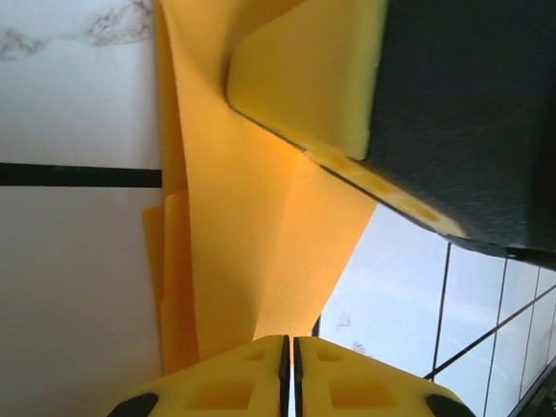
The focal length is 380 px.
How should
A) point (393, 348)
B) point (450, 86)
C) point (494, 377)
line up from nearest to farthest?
point (450, 86) → point (393, 348) → point (494, 377)

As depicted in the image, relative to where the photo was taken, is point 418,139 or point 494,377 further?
point 494,377

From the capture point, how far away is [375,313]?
152mm

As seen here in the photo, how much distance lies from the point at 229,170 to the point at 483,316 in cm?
22.6

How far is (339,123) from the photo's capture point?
0.067m

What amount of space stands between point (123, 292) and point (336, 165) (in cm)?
5.5

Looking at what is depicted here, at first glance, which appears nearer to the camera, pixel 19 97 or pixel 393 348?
pixel 19 97

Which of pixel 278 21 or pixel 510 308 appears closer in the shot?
pixel 278 21

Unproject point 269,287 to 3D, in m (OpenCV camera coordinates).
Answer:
(-0.002, 0.023, 0.109)

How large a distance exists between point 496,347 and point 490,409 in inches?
2.14

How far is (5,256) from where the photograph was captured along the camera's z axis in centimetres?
6.7

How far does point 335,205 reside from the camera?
123 millimetres

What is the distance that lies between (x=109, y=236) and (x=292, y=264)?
5.4cm

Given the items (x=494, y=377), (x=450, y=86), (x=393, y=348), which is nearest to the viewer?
(x=450, y=86)

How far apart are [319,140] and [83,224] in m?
0.049

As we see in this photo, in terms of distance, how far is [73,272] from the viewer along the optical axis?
75 millimetres

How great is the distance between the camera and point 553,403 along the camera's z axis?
0.382 meters

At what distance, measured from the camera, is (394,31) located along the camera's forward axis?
0.213 ft

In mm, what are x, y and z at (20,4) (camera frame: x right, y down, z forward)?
(-43, -34, 64)

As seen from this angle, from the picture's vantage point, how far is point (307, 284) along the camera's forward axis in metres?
0.120

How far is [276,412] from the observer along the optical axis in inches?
2.34

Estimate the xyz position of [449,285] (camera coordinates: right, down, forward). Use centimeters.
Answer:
(9.1, 4.1, 19.8)
